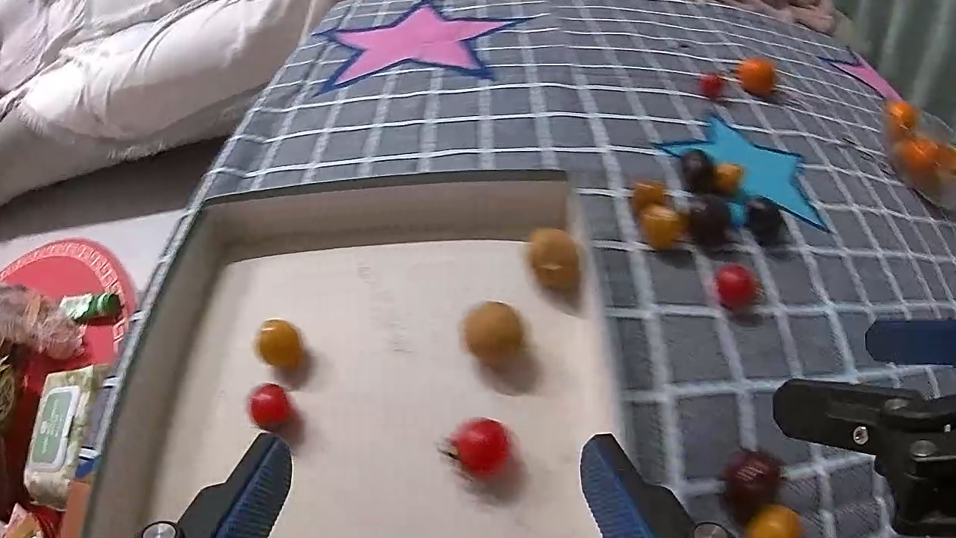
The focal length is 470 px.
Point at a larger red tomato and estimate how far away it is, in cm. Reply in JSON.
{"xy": [482, 445], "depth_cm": 15.9}
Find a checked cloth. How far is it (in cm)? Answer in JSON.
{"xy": [583, 102], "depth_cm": 30.9}
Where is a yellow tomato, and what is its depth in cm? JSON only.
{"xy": [280, 342], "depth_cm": 19.9}
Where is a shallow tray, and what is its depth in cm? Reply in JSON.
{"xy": [219, 223], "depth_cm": 24.9}
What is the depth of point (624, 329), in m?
0.202
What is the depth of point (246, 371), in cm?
20.9
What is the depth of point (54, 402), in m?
0.371
